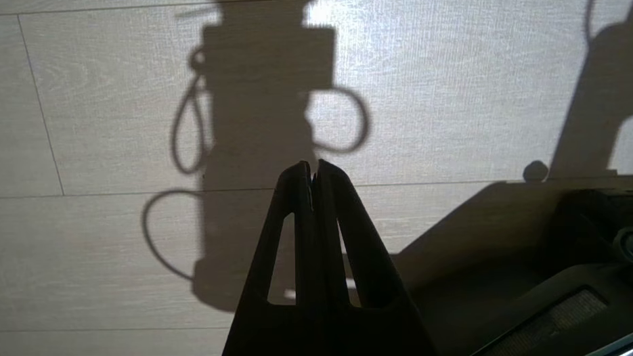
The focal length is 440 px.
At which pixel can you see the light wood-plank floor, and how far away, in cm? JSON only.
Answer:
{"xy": [41, 113], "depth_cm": 44.5}

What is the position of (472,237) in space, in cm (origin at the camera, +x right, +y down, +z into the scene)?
(17.9, 6.9, 53.0)

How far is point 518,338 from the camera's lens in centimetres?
33.5

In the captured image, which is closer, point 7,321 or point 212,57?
point 212,57

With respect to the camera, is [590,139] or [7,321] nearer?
[590,139]

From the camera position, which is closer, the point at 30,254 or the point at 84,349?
the point at 30,254

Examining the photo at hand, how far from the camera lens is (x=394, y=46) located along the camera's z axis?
0.447m

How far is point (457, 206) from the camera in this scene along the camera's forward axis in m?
0.515

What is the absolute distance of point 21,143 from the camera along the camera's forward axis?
45.5 cm

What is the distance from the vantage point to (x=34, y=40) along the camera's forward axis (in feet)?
1.376

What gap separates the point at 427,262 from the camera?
0.539m

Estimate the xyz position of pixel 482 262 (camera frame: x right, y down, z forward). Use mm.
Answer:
(194, 100, 541)

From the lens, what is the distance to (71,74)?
0.433 metres

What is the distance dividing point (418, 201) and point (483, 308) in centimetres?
13.1

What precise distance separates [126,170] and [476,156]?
38.2cm

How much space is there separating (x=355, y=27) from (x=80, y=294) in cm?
45.7

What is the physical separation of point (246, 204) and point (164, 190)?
0.094 metres

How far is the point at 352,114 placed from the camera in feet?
1.539
